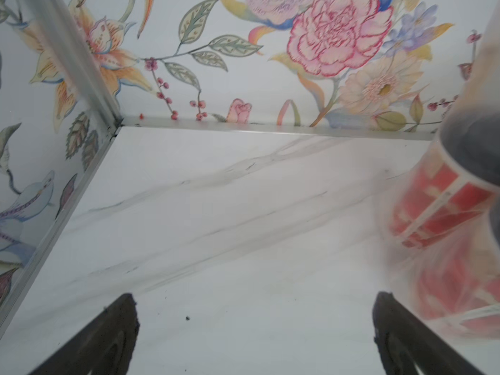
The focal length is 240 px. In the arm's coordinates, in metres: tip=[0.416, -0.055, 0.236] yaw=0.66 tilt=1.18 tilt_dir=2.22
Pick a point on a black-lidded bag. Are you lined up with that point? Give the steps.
Black-lidded bag: pixel (472, 203)
Spot straight below the gripper: (251, 360)
Offset right in the picture ≈ 0.202 m
Offset up in the picture ≈ 0.099 m
Picture right, in the arm's axes = (cos(yaw), sin(yaw)) = (cos(0.66), sin(0.66)) = (0.790, 0.613)
Picture up, in the arm's axes = (-sin(yaw), cos(yaw)) = (-0.613, 0.790)
Move = offset right · picture right + offset up · picture up = 0.202 · (0.790, 0.613) + 0.099 · (-0.613, 0.790) = (0.099, 0.202) m
Target = tip + move = (0.416, -0.055) + (0.099, 0.202) = (0.515, 0.147) m
Distance to move = √(0.099² + 0.202²) = 0.225 m
Lined up (within 0.02 m)? 0.225 ≥ 0.02, so no
